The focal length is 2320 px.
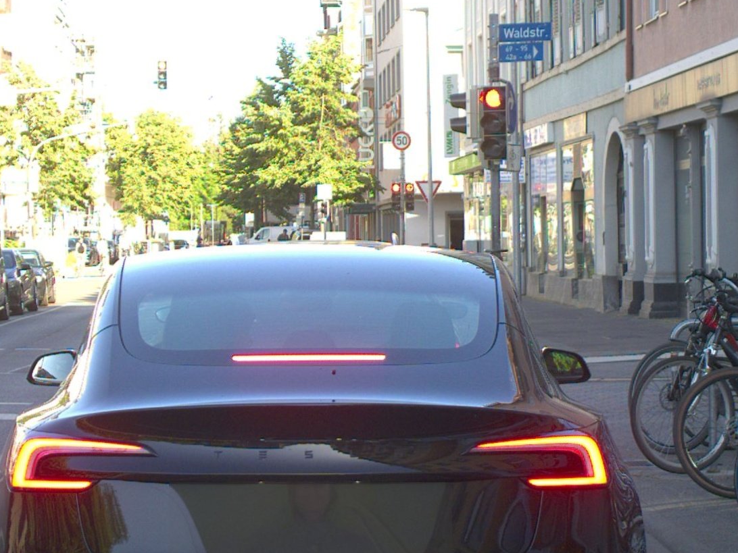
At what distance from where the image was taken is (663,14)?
38977 mm

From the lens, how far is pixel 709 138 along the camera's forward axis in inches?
1383

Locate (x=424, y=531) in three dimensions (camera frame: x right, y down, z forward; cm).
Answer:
(14, 62, 565)

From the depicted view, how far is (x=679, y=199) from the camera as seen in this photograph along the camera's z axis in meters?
37.4

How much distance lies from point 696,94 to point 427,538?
30.0m

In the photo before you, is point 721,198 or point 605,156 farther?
point 605,156

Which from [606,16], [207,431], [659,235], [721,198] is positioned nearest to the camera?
[207,431]

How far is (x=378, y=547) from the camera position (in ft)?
18.8

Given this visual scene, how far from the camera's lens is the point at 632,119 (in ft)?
138

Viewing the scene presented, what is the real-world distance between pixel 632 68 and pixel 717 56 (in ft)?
28.1

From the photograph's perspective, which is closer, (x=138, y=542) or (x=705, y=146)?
(x=138, y=542)

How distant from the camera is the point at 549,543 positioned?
577cm

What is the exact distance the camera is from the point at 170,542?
5726mm

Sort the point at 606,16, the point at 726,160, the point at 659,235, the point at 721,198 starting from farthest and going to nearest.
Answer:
the point at 606,16
the point at 659,235
the point at 721,198
the point at 726,160

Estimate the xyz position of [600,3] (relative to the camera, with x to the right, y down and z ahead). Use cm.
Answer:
(452, -530, 4532)

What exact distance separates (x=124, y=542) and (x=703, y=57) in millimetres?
30039

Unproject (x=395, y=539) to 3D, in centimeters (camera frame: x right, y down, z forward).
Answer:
(7, 65, 577)

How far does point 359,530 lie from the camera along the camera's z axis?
5.74 meters

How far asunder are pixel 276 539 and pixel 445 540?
420 mm

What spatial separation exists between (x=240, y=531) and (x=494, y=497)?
2.08 feet

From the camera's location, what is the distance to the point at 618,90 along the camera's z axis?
43440 millimetres

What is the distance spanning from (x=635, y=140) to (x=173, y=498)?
37220mm
